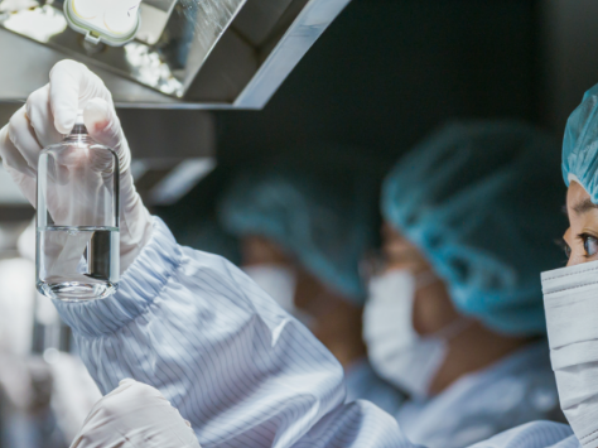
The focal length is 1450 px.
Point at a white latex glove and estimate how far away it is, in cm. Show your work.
Location: (54, 129)
Endpoints: (37, 91), (143, 245)
Size in the image = √((143 - 37)² + (245 - 91)²) = 187 px
Actual size ≈ 11.5 cm
Depth = focal length × actual size / size in the image = 1450 × 11.5 / 187 = 89.2 cm
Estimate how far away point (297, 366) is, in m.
1.066
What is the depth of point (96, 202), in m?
0.892
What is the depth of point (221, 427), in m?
1.034
